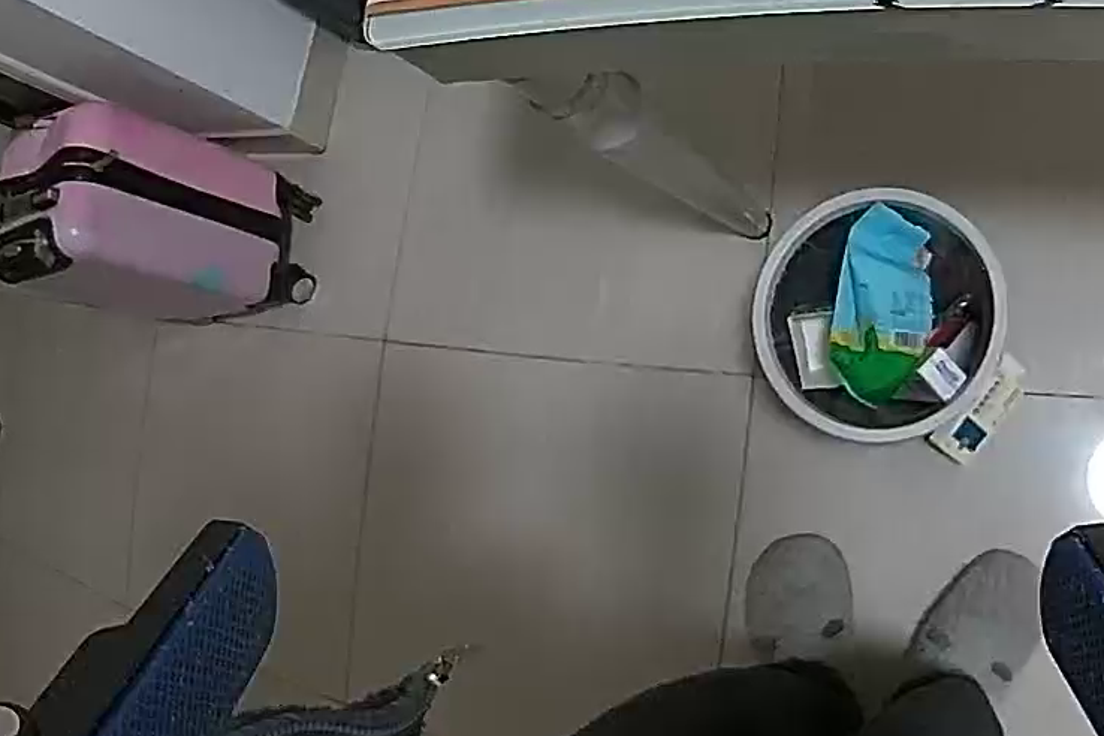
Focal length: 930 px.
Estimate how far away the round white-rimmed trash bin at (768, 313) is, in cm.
95.1
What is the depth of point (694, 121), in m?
1.33
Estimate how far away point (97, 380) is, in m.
1.72
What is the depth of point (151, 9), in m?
1.22
